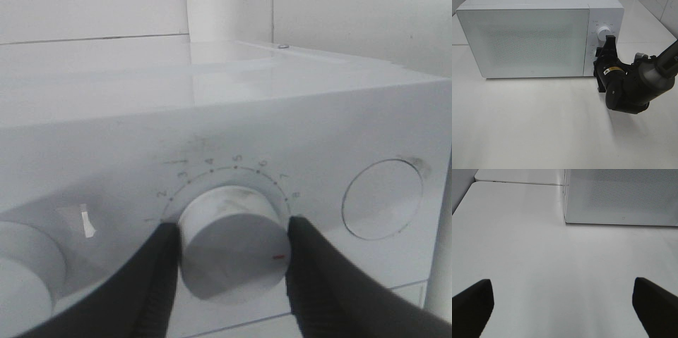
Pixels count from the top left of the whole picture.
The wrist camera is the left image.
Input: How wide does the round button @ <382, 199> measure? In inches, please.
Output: 1.3
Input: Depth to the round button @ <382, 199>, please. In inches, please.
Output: 5.3
